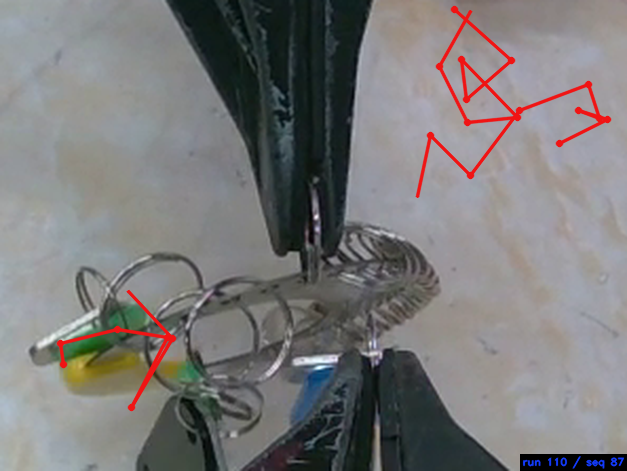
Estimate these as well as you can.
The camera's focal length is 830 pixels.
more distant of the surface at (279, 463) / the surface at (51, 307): the surface at (51, 307)
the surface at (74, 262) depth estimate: 286 mm
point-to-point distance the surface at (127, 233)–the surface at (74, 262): 20 mm
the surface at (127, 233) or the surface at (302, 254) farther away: the surface at (127, 233)
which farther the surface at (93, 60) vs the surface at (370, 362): the surface at (93, 60)
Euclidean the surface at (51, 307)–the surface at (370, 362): 167 mm
